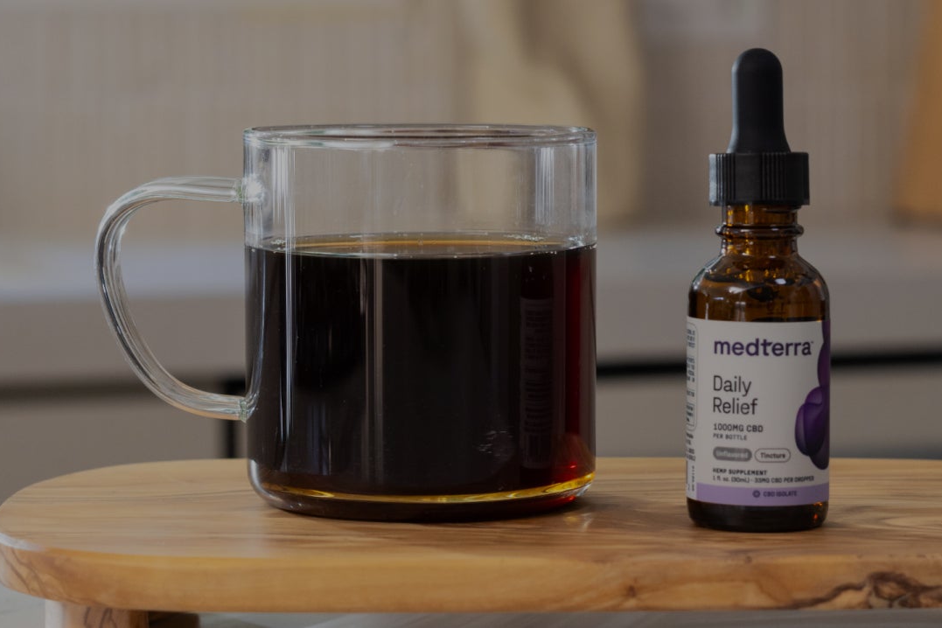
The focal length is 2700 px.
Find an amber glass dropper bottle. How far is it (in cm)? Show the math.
Location: (757, 331)
Opposite edges: (757, 528), (762, 49)
Span in the image = √((762 - 757)² + (528 - 49)²) = 479 px
Real span ≈ 10.7 cm
Depth = focal length × real span / span in the image = 2700 × 10.7 / 479 = 60.3 cm
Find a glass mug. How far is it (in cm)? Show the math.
Location: (401, 316)
Opposite edges: (134, 190), (593, 422)
Span in the image = √((593 - 134)² + (422 - 190)²) = 514 px
Real span ≈ 12.0 cm
Depth = focal length × real span / span in the image = 2700 × 12.0 / 514 = 63.0 cm
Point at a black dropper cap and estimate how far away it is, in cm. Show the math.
Location: (759, 140)
Opposite edges: (754, 49), (762, 203)
Span in the image = √((762 - 754)² + (203 - 49)²) = 154 px
Real span ≈ 3.4 cm
Depth = focal length × real span / span in the image = 2700 × 3.4 / 154 = 59.6 cm
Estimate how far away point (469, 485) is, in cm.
62.3
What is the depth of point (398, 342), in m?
0.625
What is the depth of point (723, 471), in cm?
60.8
